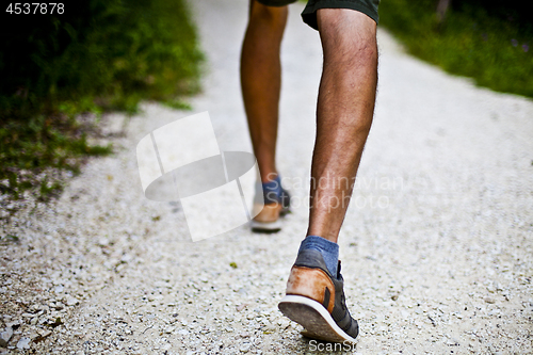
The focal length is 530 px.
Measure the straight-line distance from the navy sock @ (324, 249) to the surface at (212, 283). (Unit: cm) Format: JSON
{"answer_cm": 38.6}
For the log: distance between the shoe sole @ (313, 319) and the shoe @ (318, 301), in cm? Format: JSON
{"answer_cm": 3.1}
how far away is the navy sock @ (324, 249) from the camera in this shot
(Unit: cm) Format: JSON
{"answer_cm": 84.9}
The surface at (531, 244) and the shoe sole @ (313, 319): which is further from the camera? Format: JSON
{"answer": "surface at (531, 244)"}
